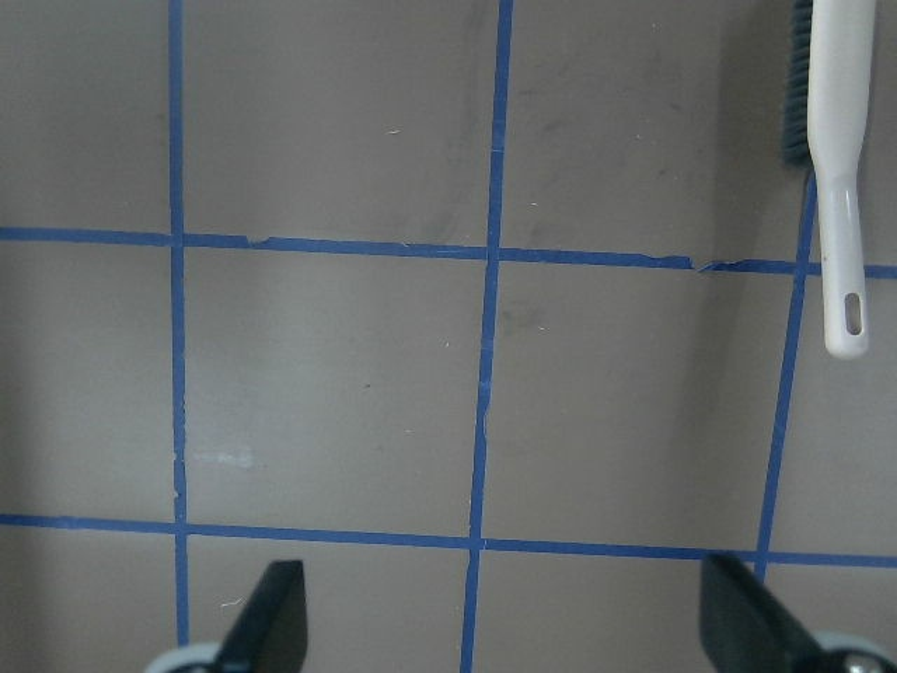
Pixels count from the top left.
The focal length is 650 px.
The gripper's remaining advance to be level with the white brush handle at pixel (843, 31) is 29 cm.
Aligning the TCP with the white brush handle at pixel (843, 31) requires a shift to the right.
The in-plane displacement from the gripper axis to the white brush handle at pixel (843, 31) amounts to 24 cm right and 23 cm up.
